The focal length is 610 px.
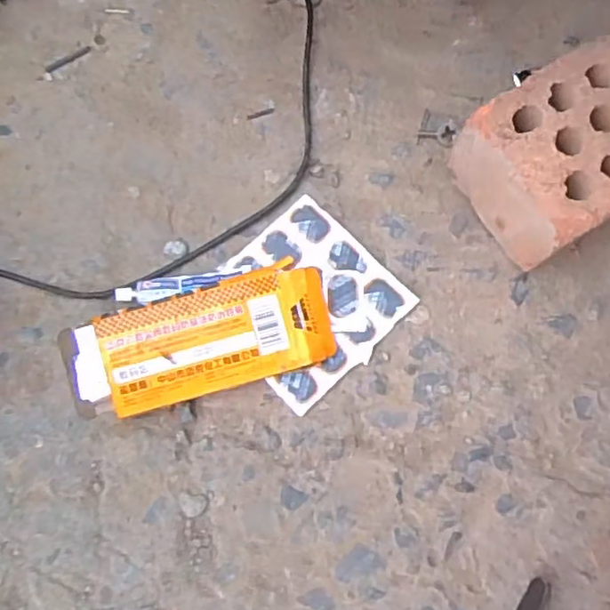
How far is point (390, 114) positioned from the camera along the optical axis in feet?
1.68

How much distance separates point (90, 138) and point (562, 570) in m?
0.49

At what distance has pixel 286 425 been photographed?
0.46 m

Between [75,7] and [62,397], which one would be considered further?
[75,7]

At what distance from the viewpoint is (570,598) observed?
432 mm

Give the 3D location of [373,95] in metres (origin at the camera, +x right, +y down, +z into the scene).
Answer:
(0.058, -0.175, 0.513)

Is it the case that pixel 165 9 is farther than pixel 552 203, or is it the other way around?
pixel 165 9

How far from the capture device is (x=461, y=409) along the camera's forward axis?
0.46 m

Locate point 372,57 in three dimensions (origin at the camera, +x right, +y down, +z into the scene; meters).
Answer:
(0.057, -0.210, 0.520)

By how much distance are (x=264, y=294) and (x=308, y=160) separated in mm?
126

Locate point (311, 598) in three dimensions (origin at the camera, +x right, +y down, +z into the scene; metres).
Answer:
(0.005, 0.208, 0.434)

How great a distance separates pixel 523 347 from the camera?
0.47 metres

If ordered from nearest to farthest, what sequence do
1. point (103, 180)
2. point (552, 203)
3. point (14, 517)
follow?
point (552, 203) → point (14, 517) → point (103, 180)

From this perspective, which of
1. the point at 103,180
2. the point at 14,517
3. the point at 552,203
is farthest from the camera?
the point at 103,180

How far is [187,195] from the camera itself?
493 millimetres

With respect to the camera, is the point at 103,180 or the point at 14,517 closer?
the point at 14,517

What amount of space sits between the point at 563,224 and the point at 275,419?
9.56 inches

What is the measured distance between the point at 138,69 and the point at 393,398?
1.125ft

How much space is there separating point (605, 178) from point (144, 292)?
1.087 ft

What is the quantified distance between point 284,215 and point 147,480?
22.6 cm

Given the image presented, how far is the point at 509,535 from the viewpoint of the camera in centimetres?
44.0

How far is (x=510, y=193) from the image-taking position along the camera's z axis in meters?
0.42

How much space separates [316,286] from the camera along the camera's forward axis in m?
0.45
